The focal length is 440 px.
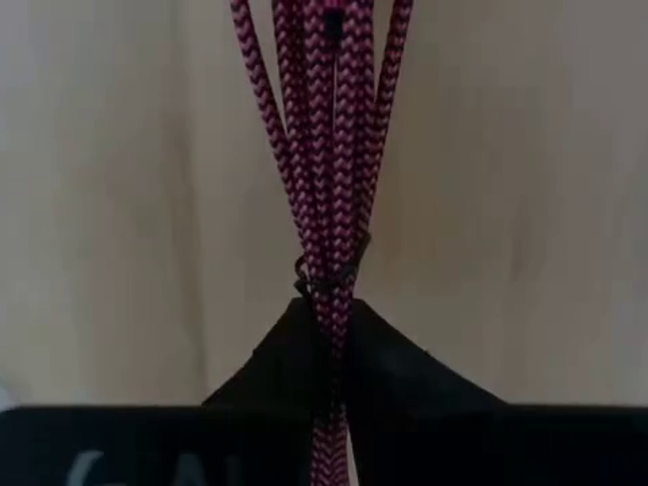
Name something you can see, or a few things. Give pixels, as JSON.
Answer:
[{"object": "maroon cable", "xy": [321, 135]}, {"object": "tie", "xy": [315, 278]}]

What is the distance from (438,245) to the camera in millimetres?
134

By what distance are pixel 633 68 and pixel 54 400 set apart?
8.26 inches

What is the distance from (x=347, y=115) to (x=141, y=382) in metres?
0.121

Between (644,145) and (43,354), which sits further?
(43,354)

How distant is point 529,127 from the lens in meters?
0.124

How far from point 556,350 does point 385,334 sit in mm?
87

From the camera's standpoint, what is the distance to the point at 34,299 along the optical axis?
14.0 centimetres

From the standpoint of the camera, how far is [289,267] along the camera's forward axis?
0.449ft

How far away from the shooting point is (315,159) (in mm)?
85

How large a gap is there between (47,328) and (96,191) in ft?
0.177

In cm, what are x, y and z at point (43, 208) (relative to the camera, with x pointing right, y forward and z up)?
(-8.9, 13.2, 1.1)

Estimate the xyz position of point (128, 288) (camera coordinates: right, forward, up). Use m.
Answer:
(-0.064, 0.139, -0.015)

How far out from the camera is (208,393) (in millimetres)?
150

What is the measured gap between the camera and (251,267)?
0.136 meters

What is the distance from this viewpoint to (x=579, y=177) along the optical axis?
128mm
